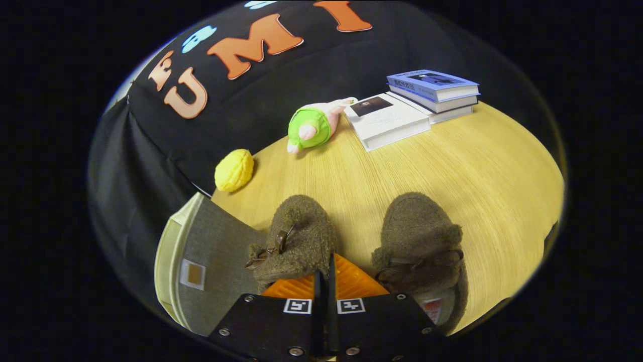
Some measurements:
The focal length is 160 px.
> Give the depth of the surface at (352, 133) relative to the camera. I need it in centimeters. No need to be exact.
42 centimeters
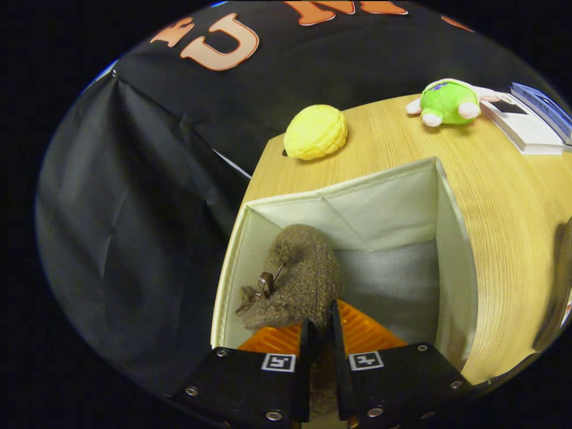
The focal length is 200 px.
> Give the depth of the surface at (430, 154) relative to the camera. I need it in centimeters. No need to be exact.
28 centimeters
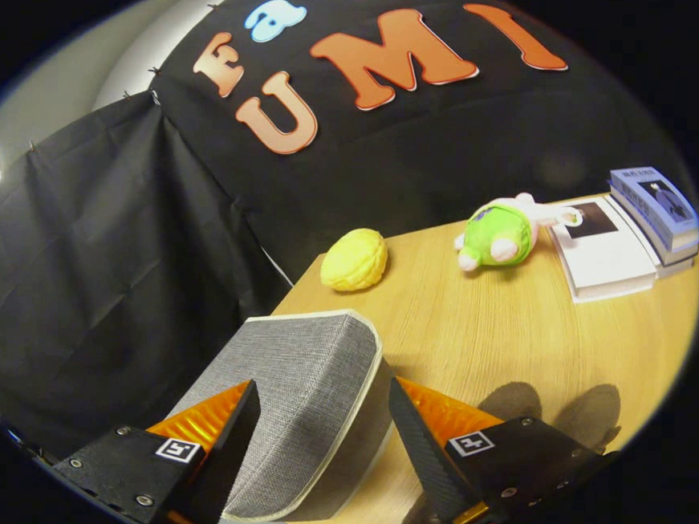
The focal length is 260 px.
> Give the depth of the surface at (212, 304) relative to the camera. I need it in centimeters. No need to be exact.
92 centimeters
